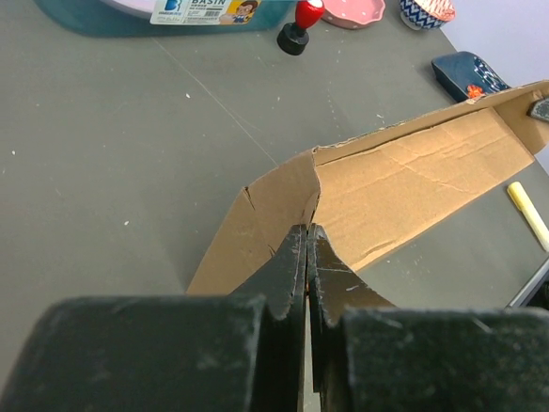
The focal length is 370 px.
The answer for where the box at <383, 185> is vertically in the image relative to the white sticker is down.
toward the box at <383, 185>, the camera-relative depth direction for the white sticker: closer
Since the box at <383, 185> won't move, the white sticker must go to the right in the image to meet it.
